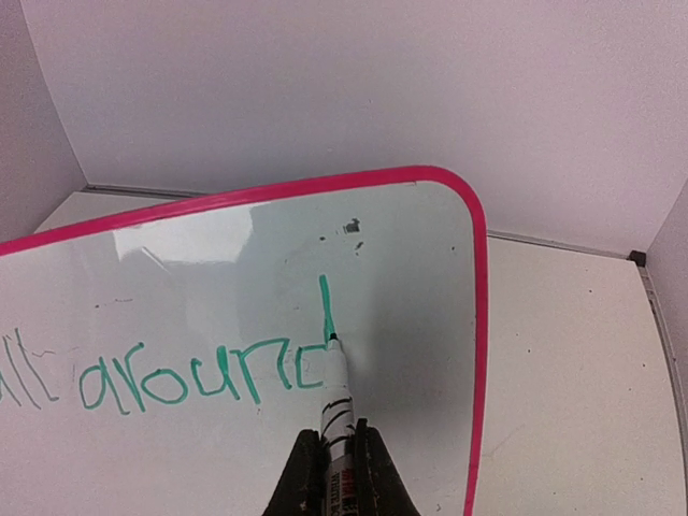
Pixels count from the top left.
What's the depth of the point at (174, 84) in this frame? Give it in inches. Number only. 20.3
How far does the white marker at pixel (341, 397) lie from the point of view of this shot? Give it in inches. Number only. 4.3
What distance separates the point at (94, 297) from the camera? Give it in inches. Number only. 5.0
Compare the depth of the point at (630, 206) and the point at (112, 260); which is closer to the camera? point at (112, 260)
Tell me the distance from the viewpoint to the point at (492, 16). Give it in inches. Number only. 13.1
Work out how far the point at (432, 371) is from the camera's viewpoint. Give it in inches. Number only. 5.5
Give me the range from the camera to the point at (398, 54). Give it in inches. Number only. 15.8
Calculate the distance from the point at (398, 54) to the point at (112, 260). Give it in inches. Number only. 16.1
